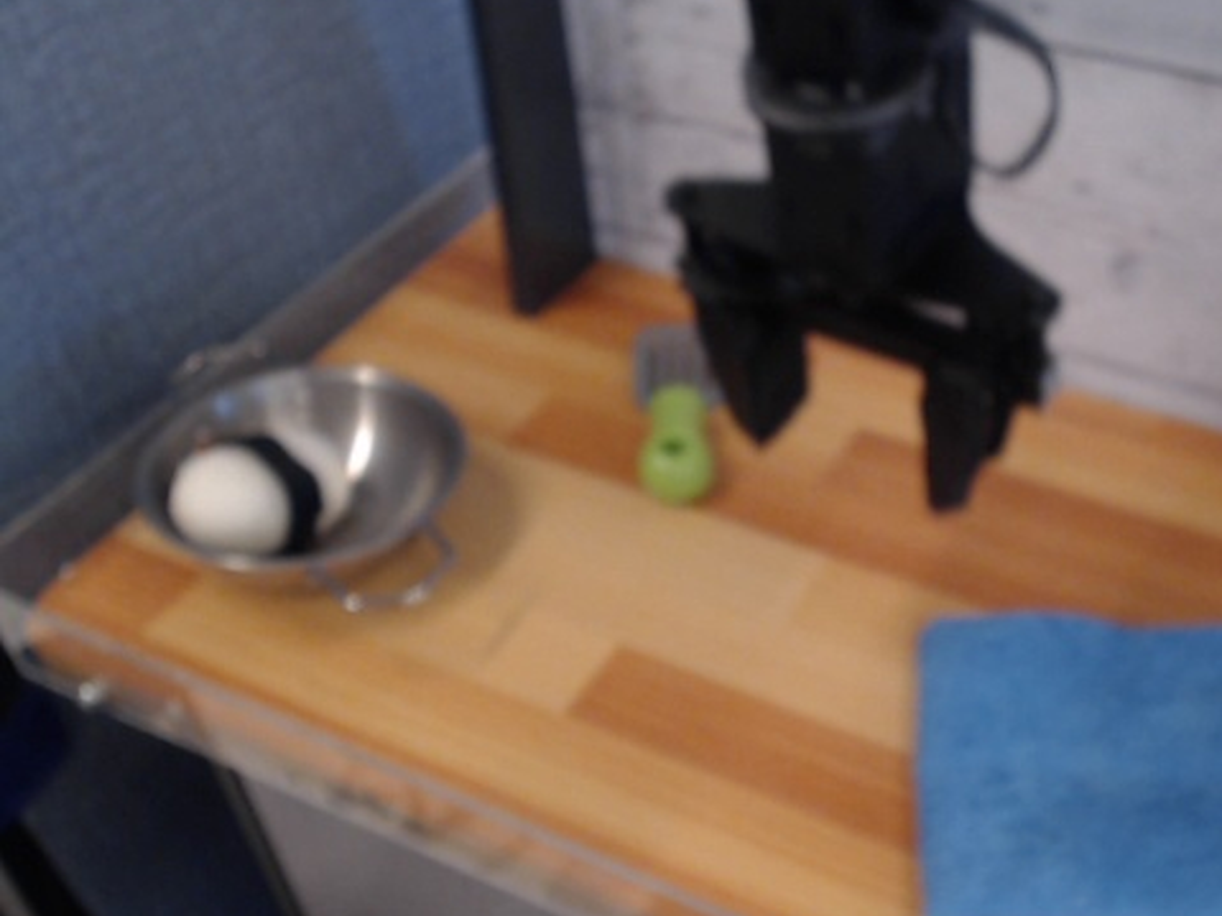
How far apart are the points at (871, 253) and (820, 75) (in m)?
0.04
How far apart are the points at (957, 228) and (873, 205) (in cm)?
3.3
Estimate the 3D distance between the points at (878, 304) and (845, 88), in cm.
6.8
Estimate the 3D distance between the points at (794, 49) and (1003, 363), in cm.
8.5
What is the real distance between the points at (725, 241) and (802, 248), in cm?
3.5
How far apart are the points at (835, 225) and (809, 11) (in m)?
0.05
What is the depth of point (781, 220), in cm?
34.8
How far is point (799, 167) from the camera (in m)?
0.33
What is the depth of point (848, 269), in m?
0.35
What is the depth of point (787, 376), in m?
0.41
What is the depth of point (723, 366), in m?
0.39
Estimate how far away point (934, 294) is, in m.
0.34
